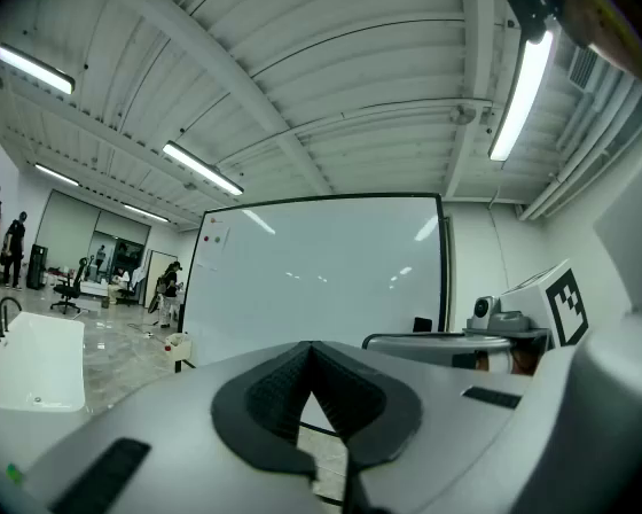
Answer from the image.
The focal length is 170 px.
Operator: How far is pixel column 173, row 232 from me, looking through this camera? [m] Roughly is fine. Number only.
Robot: 4.1
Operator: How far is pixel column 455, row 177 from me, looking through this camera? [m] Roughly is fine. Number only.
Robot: 1.8
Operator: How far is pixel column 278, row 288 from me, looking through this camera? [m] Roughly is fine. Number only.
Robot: 0.7
